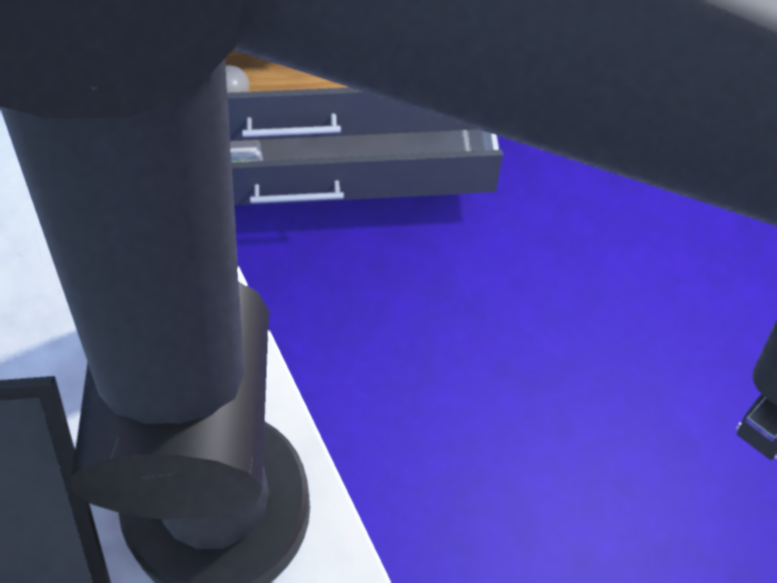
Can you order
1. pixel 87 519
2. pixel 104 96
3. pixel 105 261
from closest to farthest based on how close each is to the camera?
pixel 104 96, pixel 105 261, pixel 87 519

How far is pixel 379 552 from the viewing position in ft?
5.54

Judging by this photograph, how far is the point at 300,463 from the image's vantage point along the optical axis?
73.8 centimetres

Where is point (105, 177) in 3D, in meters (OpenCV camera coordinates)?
(-0.095, -0.038, 0.346)

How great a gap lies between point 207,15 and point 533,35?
99 millimetres

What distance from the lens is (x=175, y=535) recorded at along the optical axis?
27.51 inches

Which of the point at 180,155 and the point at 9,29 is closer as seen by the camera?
the point at 9,29

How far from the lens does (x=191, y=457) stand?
1.697 ft

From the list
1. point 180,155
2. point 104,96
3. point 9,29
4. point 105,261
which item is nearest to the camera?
point 9,29

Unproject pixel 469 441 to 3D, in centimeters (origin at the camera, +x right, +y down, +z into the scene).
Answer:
(14.0, 25.9, 178.9)

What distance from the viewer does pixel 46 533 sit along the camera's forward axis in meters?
0.65

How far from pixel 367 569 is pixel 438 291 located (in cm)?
122.8

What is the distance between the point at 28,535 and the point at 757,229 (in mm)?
1695

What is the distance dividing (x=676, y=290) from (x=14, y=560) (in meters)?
1.52

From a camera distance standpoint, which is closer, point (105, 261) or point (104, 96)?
point (104, 96)

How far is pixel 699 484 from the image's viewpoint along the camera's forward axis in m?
1.76

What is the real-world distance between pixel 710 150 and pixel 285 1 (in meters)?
0.15

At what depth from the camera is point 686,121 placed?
13.31 inches

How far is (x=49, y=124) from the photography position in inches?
12.84

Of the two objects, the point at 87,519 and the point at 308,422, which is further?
the point at 308,422

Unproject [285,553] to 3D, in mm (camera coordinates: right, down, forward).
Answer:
(-71, 179, 707)

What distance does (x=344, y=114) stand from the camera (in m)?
1.72

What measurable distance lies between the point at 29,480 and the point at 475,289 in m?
1.39
